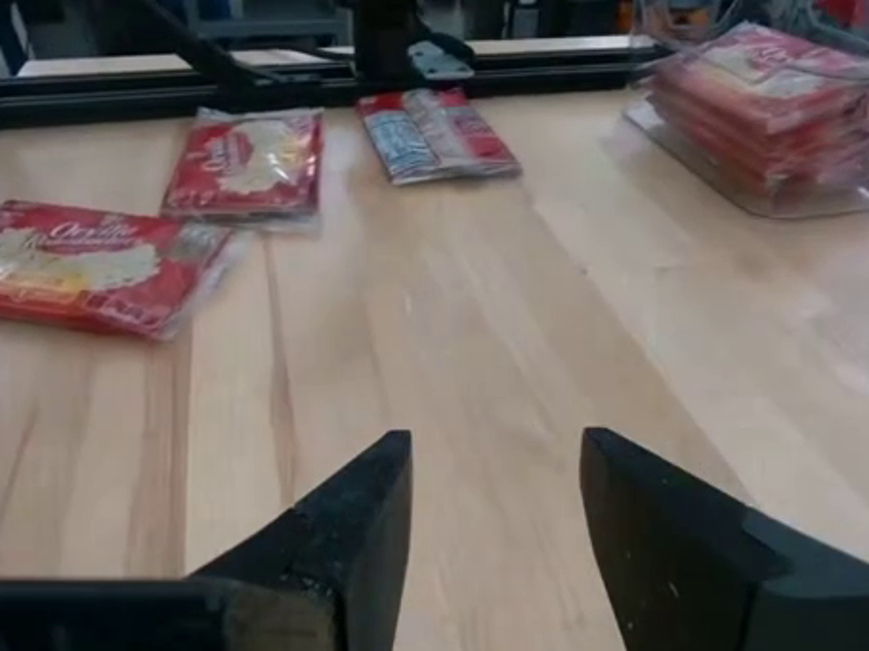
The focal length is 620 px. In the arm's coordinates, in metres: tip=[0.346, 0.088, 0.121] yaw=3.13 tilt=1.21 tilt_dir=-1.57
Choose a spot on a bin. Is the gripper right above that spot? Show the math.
Bin: pixel (793, 115)
Spot straight below the gripper: below the image
Error right in the image ≈ 0.224 m
Error up in the image ≈ 0.344 m
Image right, in the arm's axes = (cos(yaw), sin(yaw)) = (cos(3.13), sin(3.13)) = (-1.000, 0.012)
Image up, in the arm's axes = (-sin(yaw), cos(yaw)) = (-0.012, -1.000)
Move = error right × image right + error up × image up = 0.224 × (-1.000, 0.012) + 0.344 × (-0.012, -1.000) = (-0.228, -0.341) m
Target = tip + move = (0.346, 0.088) + (-0.228, -0.341) = (0.118, -0.253) m
Distance to move = √((-0.228)² + (-0.341)²) = 0.410 m
Lined up (within 0.02 m)? 0.410 ≥ 0.02, so no
